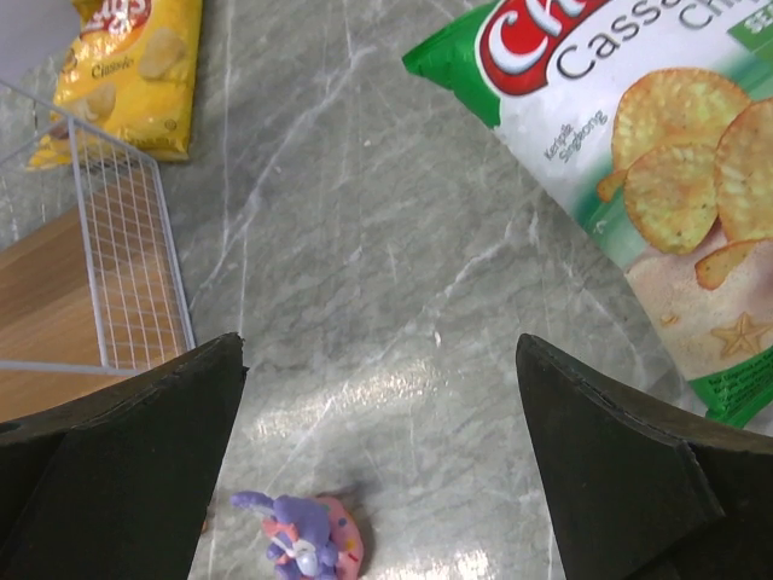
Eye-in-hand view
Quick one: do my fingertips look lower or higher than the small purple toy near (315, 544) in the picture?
The fingertips are higher in the picture.
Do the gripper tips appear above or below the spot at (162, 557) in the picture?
The gripper tips appear above the spot at (162, 557) in the picture.
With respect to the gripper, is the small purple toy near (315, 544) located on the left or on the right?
Hmm, left.
